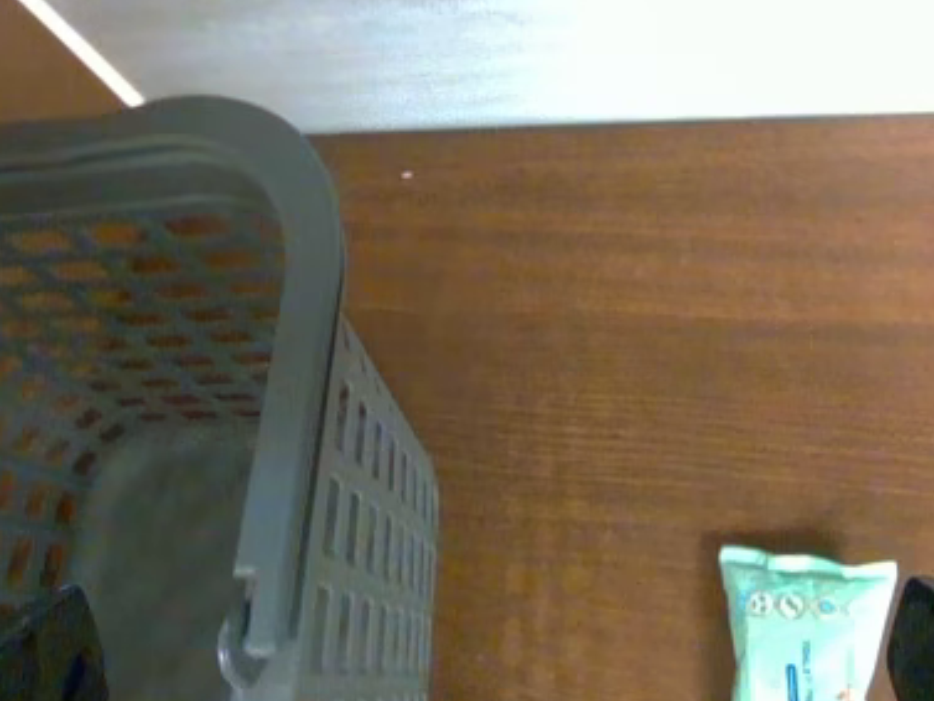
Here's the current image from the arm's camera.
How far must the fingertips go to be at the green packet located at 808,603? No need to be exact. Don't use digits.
Thirty-five centimetres.

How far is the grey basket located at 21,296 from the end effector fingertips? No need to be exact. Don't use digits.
Thirty-six centimetres.

